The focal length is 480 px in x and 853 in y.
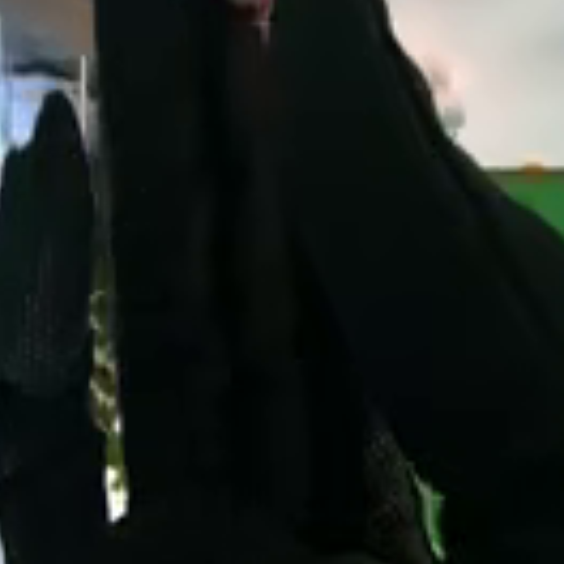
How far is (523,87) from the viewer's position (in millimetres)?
213

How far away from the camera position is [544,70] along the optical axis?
7.75 inches

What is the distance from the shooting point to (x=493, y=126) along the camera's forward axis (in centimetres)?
25.5

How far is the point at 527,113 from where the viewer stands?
237mm
